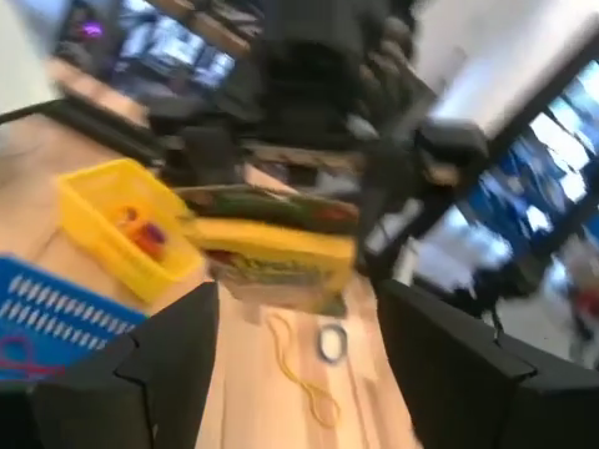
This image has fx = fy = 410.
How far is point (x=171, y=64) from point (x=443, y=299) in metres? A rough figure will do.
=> 2.28 m
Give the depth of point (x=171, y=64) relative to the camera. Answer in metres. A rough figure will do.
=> 2.46 m
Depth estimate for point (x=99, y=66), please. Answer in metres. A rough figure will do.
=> 1.79 m
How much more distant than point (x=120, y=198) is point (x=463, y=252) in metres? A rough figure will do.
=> 3.27 m
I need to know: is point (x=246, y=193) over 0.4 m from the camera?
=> no
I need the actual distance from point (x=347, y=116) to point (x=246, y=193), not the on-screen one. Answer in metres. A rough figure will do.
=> 0.10 m
